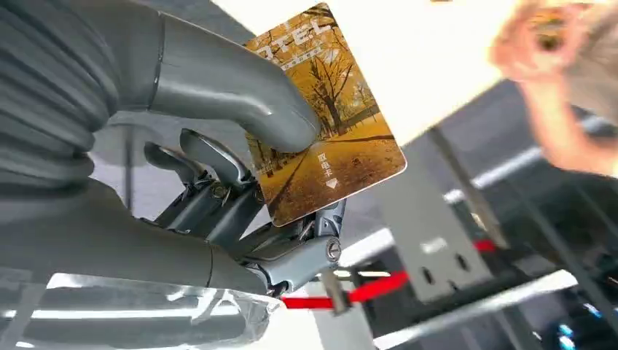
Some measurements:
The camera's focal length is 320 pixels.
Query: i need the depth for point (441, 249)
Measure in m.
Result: 0.883 m
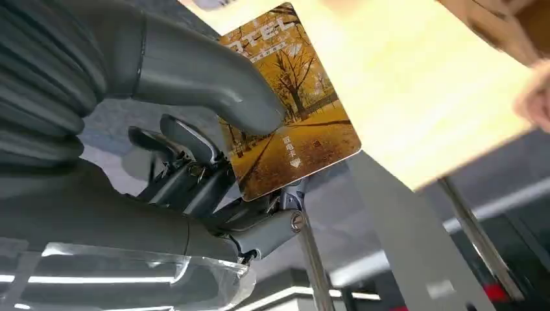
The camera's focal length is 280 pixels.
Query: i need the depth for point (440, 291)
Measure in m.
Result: 0.752 m
